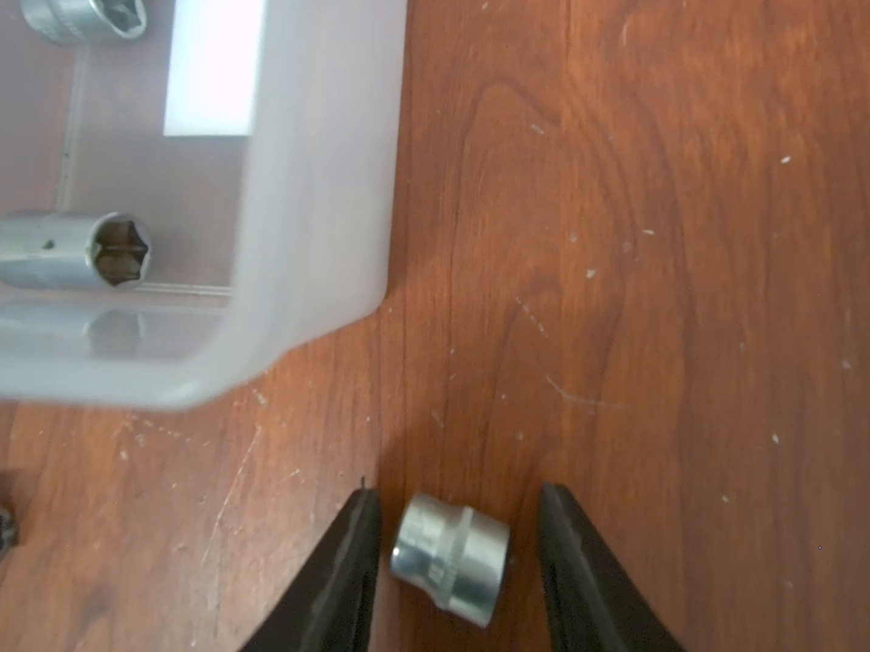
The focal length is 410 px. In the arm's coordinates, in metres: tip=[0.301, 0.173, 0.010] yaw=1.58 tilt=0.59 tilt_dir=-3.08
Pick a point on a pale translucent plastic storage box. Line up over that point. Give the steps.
Pale translucent plastic storage box: at (29, 124)
Where the gripper would land: (465, 514)
Error right in the image ≈ -0.111 m
Error up in the image ≈ 0.088 m
Image right, in the arm's axes = (cos(yaw), sin(yaw)) = (cos(1.58), sin(1.58)) = (-0.009, 1.000)
Image up, in the arm's axes = (-sin(yaw), cos(yaw)) = (-1.000, -0.009)
Move = error right · image right + error up · image up = -0.111 · (-0.009, 1.000) + 0.088 · (-1.000, -0.009) = (-0.087, -0.112) m
New position = tip + move = (0.301, 0.173) + (-0.087, -0.112) = (0.214, 0.061) m
Distance to move = √((-0.087)² + (-0.112)²) = 0.142 m
Already lined up (within 0.02 m)? 0.142 ≥ 0.02, so no
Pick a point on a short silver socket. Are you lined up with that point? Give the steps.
Short silver socket: at (86, 7)
Where the gripper would land: (465, 514)
Error right in the image ≈ -0.091 m
Error up in the image ≈ 0.112 m
Image right, in the arm's axes = (cos(yaw), sin(yaw)) = (cos(1.58), sin(1.58)) = (-0.009, 1.000)
Image up, in the arm's axes = (-sin(yaw), cos(yaw)) = (-1.000, -0.009)
Move = error right · image right + error up · image up = -0.091 · (-0.009, 1.000) + 0.112 · (-1.000, -0.009) = (-0.111, -0.092) m
New position = tip + move = (0.301, 0.173) + (-0.111, -0.092) = (0.190, 0.081) m
Distance to move = √((-0.111)² + (-0.092)²) = 0.144 m
Lined up (within 0.02 m)? 0.144 ≥ 0.02, so no
